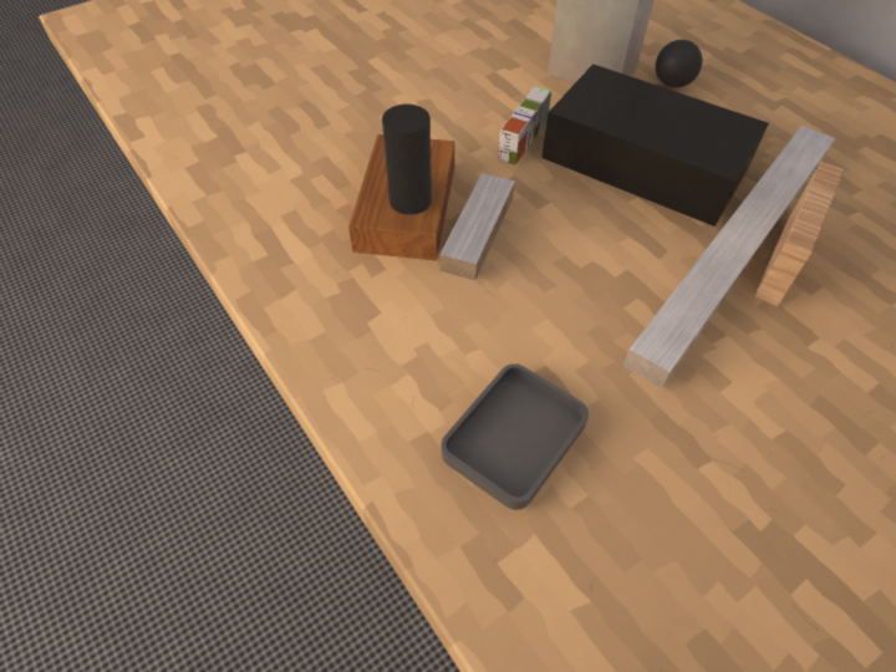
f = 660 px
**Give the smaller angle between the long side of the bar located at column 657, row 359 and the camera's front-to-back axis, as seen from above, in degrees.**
38°.

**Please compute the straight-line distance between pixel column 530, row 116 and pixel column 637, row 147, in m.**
0.092 meters.

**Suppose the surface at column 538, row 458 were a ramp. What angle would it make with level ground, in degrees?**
0°.

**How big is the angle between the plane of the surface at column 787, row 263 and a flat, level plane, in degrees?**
90°.

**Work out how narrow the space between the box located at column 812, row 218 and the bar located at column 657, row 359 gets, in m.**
0.004 meters.

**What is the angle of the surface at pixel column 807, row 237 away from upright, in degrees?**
90°.

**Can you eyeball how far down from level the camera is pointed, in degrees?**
53°.

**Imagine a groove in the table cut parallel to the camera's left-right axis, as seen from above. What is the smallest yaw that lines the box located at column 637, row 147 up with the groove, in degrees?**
33°.

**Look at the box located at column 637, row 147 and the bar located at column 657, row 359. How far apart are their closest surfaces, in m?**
0.008 meters.

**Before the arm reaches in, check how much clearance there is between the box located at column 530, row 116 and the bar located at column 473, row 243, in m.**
0.038 meters.

